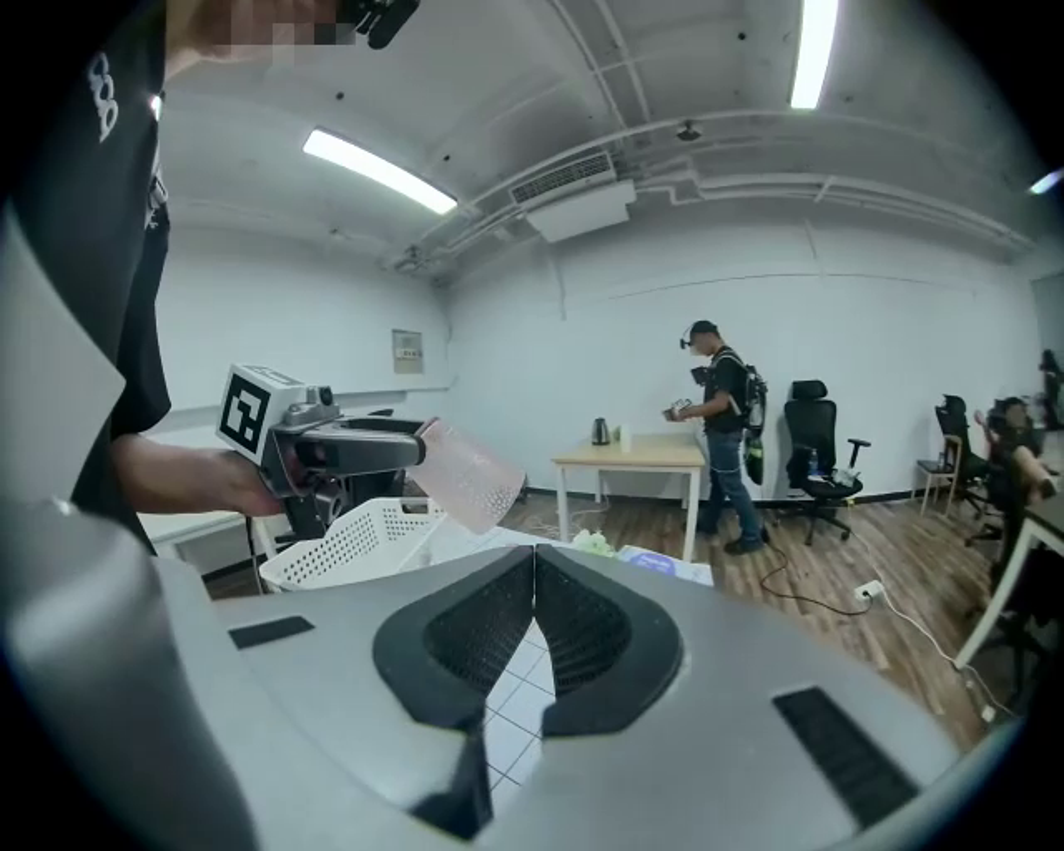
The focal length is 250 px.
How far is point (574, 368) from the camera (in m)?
2.642
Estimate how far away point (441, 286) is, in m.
3.332
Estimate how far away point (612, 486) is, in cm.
259.2
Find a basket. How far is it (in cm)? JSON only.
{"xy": [374, 542], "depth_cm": 54.7}
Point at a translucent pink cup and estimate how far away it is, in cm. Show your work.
Position in the image: (474, 486)
Edges: (441, 508), (480, 446)
Apparent size = √((480 - 441)² + (508 - 446)²) = 73 px
Physical size ≈ 6.5 cm
Depth = focal length · physical size / apparent size = 250 · 6.5 / 73 = 22.3 cm
